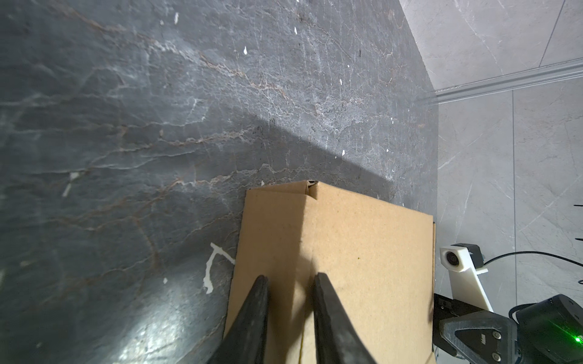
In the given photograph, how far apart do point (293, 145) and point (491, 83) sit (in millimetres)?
802

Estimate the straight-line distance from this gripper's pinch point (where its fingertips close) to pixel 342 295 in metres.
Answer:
0.036

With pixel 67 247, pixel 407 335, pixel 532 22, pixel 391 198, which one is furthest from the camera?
pixel 532 22

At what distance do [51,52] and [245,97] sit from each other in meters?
0.080

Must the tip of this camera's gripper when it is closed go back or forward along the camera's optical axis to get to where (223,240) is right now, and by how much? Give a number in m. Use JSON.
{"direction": "forward", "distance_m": 0.023}

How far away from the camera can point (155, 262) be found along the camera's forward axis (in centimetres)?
9.3

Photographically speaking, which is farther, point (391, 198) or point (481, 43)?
point (481, 43)

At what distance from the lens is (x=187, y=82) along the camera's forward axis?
0.103 meters

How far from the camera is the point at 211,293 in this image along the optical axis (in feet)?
0.368

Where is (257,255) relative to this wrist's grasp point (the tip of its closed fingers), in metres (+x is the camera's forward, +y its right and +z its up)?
(0.013, -0.017, 0.010)

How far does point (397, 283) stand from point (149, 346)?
178mm

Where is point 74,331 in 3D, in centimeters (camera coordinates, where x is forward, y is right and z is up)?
(7.5, -7.9, -5.5)

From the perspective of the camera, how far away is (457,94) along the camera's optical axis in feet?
2.229

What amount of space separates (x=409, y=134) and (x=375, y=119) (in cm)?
17.5

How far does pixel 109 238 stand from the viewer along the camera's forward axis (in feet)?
0.268

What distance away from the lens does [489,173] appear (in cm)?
62.9

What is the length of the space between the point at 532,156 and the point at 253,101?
2.729 ft

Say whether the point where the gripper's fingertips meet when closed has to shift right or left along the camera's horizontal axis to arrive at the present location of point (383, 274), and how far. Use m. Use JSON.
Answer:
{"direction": "right", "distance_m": 0.070}

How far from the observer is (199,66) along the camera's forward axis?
0.353 feet

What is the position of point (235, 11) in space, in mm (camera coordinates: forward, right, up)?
(123, -34, 91)

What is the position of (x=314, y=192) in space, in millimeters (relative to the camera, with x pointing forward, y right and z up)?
(99, 11, -9)

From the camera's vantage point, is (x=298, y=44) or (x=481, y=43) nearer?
(x=298, y=44)

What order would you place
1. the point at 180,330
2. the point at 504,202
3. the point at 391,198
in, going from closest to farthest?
the point at 180,330 < the point at 391,198 < the point at 504,202

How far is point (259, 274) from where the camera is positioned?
0.103 m

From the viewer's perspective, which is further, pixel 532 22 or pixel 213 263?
pixel 532 22

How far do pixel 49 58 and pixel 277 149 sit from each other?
10.9cm

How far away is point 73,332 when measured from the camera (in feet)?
0.245
